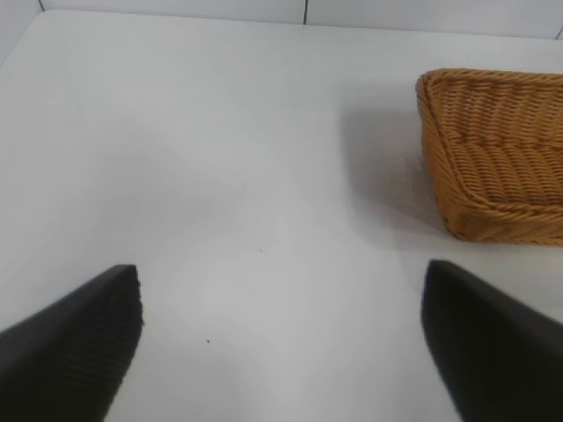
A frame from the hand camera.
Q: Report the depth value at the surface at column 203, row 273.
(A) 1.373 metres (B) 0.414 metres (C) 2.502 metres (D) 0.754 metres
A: (B)
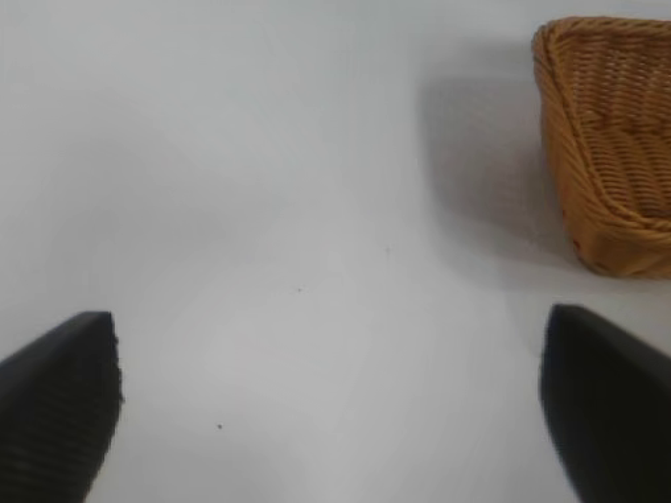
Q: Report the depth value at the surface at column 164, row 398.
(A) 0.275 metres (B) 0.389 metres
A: (B)
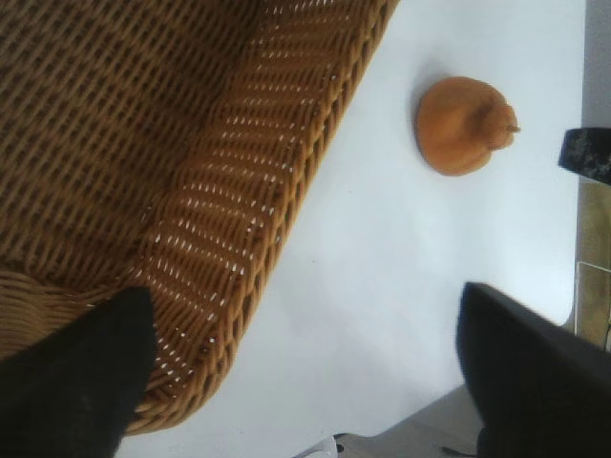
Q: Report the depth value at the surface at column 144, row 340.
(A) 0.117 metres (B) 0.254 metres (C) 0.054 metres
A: (A)
